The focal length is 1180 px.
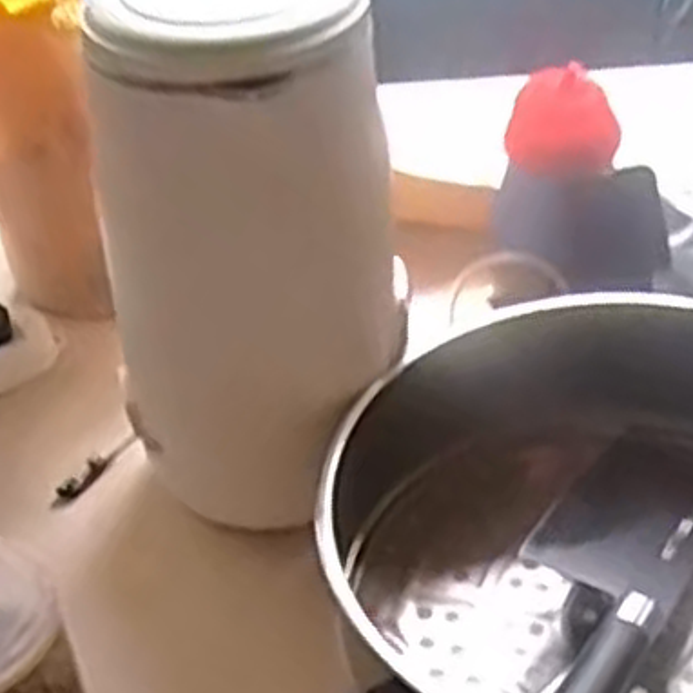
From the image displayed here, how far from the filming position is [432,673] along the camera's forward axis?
1.966 ft

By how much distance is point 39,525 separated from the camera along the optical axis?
27.78 inches

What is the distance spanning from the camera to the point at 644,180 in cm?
75.3

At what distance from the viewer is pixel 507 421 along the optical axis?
704 millimetres

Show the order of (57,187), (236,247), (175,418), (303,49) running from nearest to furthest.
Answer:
(303,49), (236,247), (175,418), (57,187)

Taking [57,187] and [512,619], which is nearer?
[512,619]

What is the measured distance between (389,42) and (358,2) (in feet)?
4.155

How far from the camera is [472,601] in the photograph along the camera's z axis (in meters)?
0.638

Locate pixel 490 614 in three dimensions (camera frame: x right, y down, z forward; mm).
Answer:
(78, 145, 630)

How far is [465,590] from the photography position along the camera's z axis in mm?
645

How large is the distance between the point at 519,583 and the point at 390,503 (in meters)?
0.091

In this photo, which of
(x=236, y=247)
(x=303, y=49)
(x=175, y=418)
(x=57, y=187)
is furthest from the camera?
(x=57, y=187)

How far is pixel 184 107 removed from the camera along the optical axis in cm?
54.8

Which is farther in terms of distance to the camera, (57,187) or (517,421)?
(57,187)

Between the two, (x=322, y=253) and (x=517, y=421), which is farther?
(x=517, y=421)

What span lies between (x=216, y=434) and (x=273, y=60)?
0.700 feet

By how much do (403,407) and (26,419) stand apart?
26.3 cm

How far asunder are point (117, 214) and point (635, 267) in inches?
13.33

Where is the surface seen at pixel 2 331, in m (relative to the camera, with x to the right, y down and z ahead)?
(-0.234, -0.010, 0.810)

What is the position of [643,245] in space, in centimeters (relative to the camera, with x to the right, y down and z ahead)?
(18.6, -6.2, 75.1)

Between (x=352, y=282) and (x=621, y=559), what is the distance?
200 mm

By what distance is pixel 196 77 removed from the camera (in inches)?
21.09

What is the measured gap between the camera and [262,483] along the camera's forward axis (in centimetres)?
65.4
